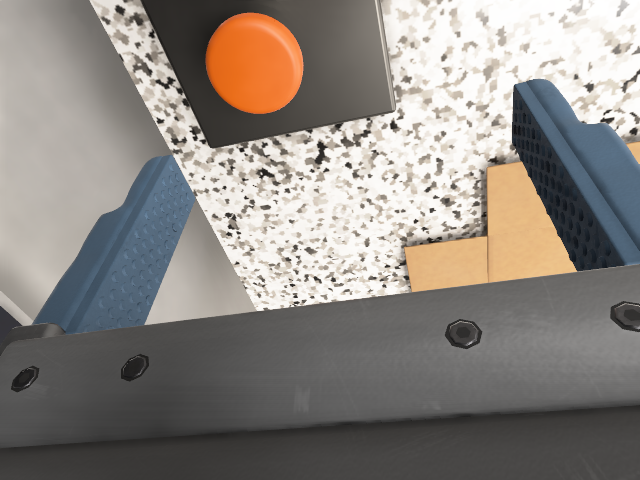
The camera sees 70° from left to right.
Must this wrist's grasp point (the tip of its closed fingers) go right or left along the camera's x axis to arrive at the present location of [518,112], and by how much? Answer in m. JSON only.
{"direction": "right", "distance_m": 0.052}

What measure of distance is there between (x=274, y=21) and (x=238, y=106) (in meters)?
0.041

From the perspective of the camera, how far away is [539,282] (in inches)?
2.56

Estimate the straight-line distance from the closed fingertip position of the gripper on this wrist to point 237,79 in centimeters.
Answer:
8.2

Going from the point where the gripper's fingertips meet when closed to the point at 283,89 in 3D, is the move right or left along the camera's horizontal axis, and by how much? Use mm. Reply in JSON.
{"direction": "left", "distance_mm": 22}

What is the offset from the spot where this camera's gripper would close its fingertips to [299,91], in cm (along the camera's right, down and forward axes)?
(-1.7, -5.4, 10.9)

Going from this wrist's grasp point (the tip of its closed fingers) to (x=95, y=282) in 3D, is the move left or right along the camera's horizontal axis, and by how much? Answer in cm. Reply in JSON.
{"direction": "left", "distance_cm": 6.1}

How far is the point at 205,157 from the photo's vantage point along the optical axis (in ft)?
1.002

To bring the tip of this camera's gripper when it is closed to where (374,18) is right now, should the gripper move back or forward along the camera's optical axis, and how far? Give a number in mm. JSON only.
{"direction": "forward", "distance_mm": 80}

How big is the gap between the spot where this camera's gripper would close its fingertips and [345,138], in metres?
0.143

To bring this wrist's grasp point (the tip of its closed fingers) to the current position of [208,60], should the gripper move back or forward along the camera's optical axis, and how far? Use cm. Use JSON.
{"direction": "forward", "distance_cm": 5.1}

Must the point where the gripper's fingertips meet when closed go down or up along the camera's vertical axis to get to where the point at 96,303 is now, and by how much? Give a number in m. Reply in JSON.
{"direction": "down", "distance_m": 0.046}

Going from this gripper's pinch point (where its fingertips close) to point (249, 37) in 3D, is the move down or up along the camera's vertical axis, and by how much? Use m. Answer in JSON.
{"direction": "up", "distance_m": 0.056}

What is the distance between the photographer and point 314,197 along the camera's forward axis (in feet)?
1.059

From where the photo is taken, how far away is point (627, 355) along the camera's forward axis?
0.054 m

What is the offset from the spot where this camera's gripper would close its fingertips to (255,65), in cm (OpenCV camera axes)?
(-3.4, -4.7, 5.1)

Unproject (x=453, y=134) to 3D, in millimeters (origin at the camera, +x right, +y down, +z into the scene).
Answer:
(83, -66, 283)

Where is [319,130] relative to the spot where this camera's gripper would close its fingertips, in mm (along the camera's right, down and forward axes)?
(-6, -38, 135)

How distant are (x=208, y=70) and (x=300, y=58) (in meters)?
0.042

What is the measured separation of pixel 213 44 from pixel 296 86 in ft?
0.131
